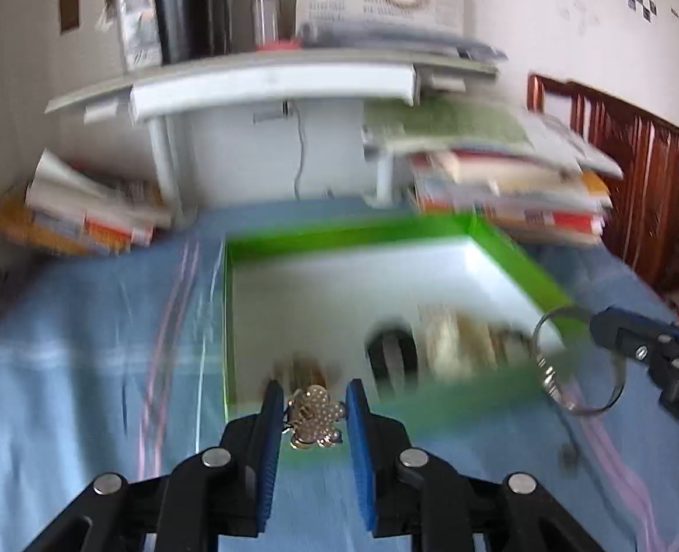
### How far is the surface at (111, 390) away from the green box at (347, 237)? In mm, please. Leave out the unit.
270

### Which is closer to the camera if you compare the blue bedspread at (20, 395) and the gold beaded flower brooch at (315, 416)?
gold beaded flower brooch

### How far is the surface at (30, 312) located from the blue bedspread at (20, 395)? In mm, please. Leave out the unit.
152

### How far does the camera sit from the surface at (111, 390)? In mm, please. Leave out the unit.
260

### At what distance from the camera does the green box at (347, 237) appear? In mm, please. Leave out the unit.
360

### Estimate how far from the lens the surface at (222, 500) is. In mm, please. Leave out the unit.
62

### which one is more distant the surface at (152, 268) or the surface at (306, 223)
surface at (306, 223)

